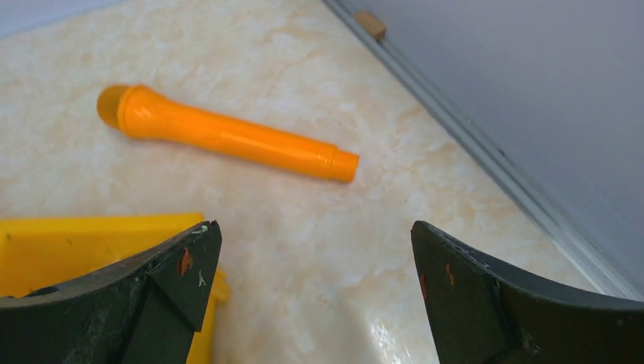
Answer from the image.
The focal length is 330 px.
Prompt: I'm trying to figure out if the surface at 33,144 or the orange divided bin at 77,243 is closer to the camera. Which?
Response: the orange divided bin at 77,243

Prompt: What's the depth to the orange cylinder at 228,136?
Response: 273 mm

Prompt: Depth of the surface at 365,143 from the viewer?
Response: 310 mm

Prompt: Need the closer of the surface at 138,238 and the surface at 598,87 to the camera.
Response: the surface at 138,238

Prompt: How far is the orange cylinder at 228,136 away from the surface at 263,145?
Response: 31 mm

Prompt: distance from camera to the surface at 274,195?
Response: 284 mm

Prompt: How much distance separates the camera from the surface at 263,145?
Response: 272 mm

Prompt: What's the range from the camera to the surface at 122,211?
Response: 276 mm

